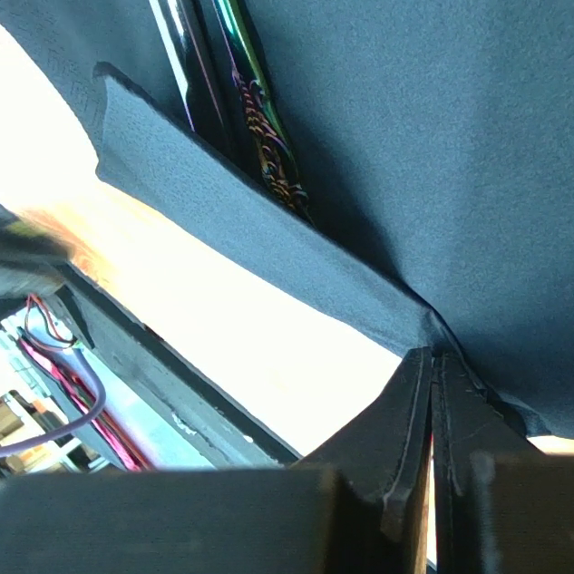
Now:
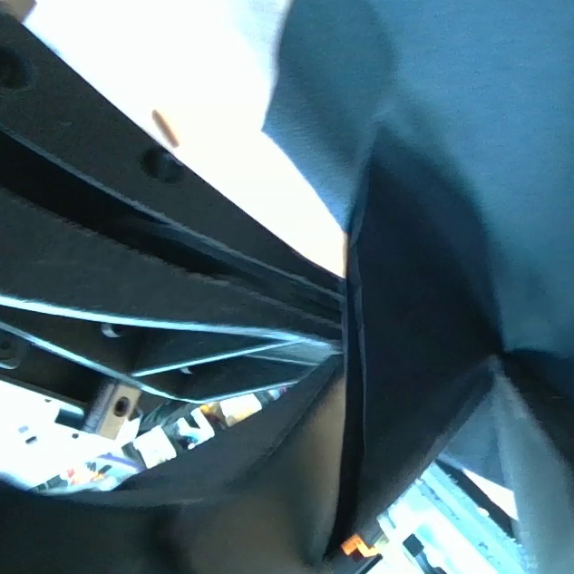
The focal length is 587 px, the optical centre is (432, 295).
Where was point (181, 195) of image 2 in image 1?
moved
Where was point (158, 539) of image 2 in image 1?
on the gripper
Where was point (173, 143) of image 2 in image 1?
out of view
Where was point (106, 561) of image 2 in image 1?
on the gripper
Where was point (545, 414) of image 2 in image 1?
on the gripper
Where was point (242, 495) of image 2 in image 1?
on the gripper
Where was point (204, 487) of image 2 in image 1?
on the gripper
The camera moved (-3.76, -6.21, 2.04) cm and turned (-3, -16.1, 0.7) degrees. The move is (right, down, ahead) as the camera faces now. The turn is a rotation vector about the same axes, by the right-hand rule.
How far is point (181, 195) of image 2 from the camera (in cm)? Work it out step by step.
Same point in image 1: it moved, so can't triangulate
Depth by eye ~ 13.3 cm
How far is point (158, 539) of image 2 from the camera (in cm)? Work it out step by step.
Same point in image 1: it moves with the camera, so can't triangulate
Depth by eye ~ 4.8 cm
